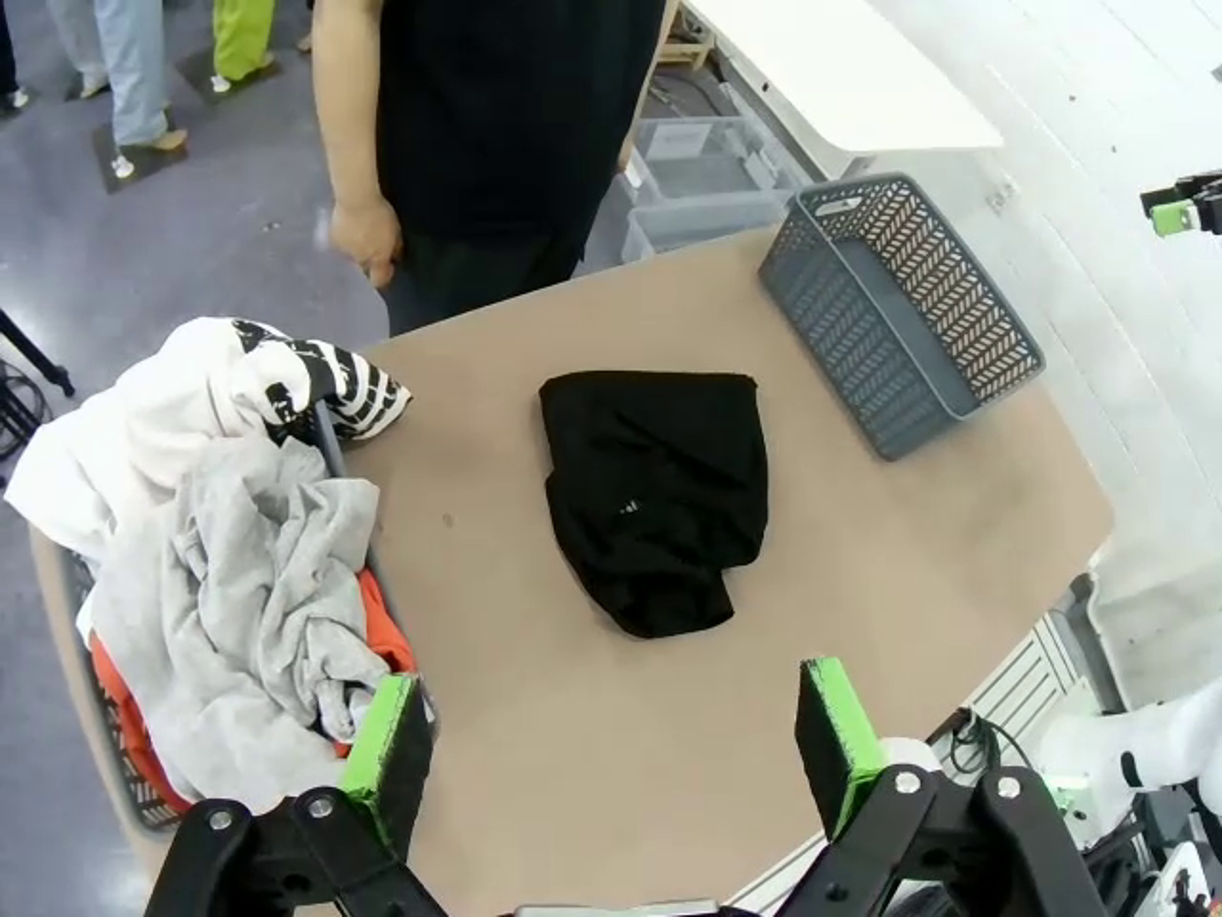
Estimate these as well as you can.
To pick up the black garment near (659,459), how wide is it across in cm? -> 20.0
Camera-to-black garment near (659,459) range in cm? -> 61.0
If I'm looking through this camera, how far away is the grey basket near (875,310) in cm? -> 64.5
